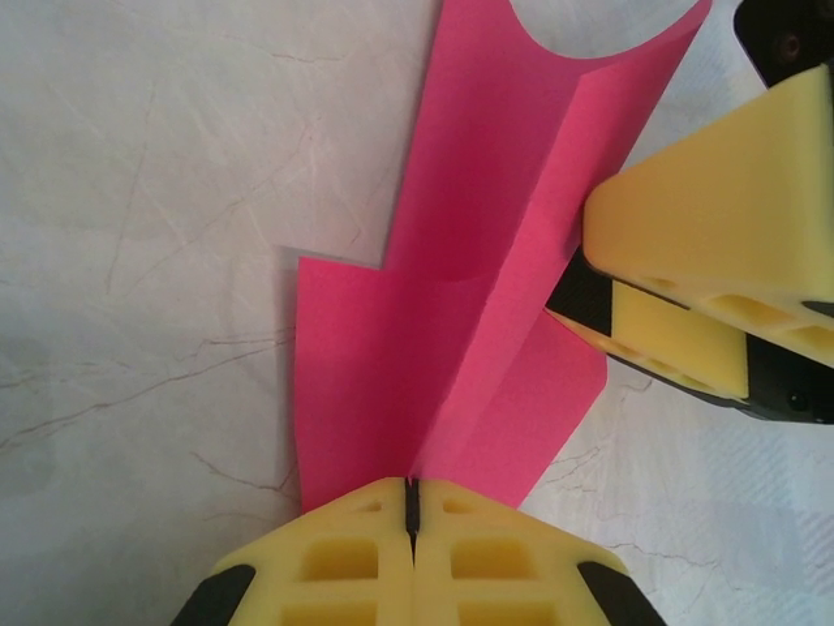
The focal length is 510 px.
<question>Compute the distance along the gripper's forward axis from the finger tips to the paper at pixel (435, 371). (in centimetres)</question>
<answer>2.2 cm</answer>
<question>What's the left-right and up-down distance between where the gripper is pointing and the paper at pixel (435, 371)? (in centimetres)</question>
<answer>0.5 cm right; 1.6 cm up</answer>
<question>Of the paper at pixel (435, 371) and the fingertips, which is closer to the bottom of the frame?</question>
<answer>the fingertips</answer>
